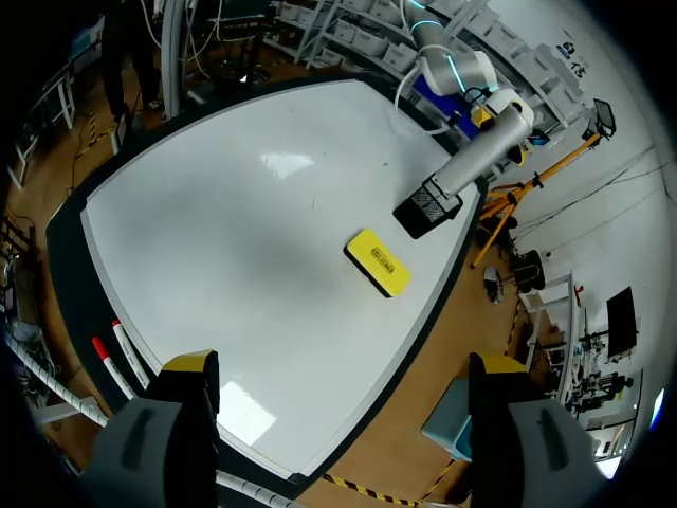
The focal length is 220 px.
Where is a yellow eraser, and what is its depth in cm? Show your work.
Location: (365, 249)
Edges: (354, 237), (402, 289)
Apparent size = sqrt((402 - 354)**2 + (289 - 237)**2) = 71 px
Actual size ~ 10.9 cm
Distance = focal length * actual size / apparent size = 220 * 10.9 / 71 = 33.8 cm
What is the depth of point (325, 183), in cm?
37.8
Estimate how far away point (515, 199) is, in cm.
136.2
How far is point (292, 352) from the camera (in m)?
0.265
